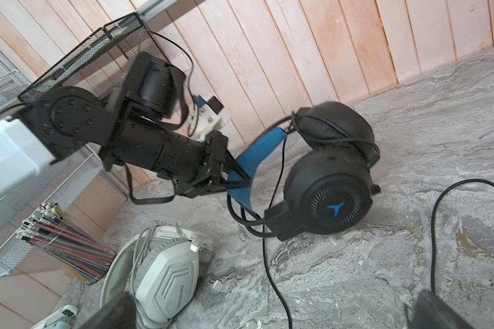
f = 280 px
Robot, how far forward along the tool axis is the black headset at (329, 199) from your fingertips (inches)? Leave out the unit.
7
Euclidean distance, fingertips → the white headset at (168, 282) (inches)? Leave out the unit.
14
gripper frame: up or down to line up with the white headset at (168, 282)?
down
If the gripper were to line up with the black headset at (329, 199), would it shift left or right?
right
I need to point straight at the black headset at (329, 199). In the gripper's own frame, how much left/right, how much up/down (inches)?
2 to the right and 4 down
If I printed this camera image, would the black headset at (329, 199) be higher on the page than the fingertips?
yes
